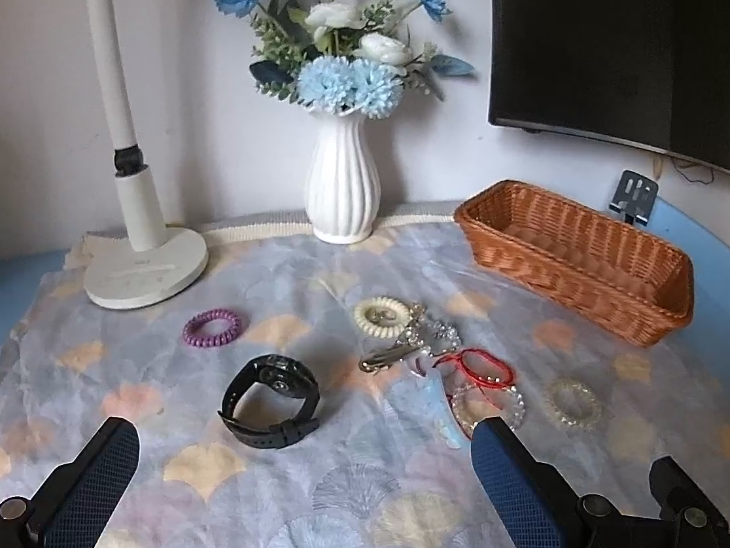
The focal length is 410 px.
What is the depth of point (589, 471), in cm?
22.5
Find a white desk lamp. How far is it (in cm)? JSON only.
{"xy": [157, 261], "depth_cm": 45.7}
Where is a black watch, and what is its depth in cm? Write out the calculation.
Position in the image: (288, 376)
Edges: (223, 401), (318, 401)
Size in pixels = 318 - 223 = 95 px
Physical size ≈ 6.9 cm
Distance from the camera = focal length · physical size / size in pixels = 410 · 6.9 / 95 = 29.8 cm
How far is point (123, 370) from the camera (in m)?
0.337
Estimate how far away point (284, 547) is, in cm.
21.1
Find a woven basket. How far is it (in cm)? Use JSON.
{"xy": [630, 282], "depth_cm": 39.1}
